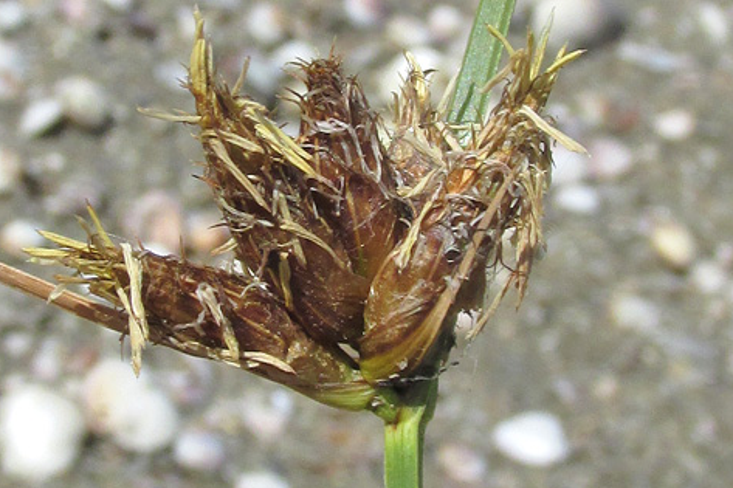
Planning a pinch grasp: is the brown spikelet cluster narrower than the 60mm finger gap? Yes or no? yes
